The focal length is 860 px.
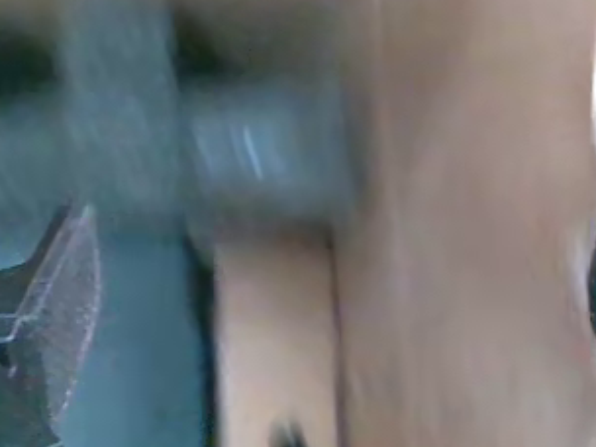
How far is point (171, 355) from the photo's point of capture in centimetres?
36.7

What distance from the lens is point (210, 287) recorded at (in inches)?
14.55

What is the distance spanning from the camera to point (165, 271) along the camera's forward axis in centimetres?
36.7

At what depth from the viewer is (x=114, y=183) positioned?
310mm

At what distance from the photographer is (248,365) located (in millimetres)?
362

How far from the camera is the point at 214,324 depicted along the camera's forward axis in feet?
1.207

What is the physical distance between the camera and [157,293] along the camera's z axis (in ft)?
1.200
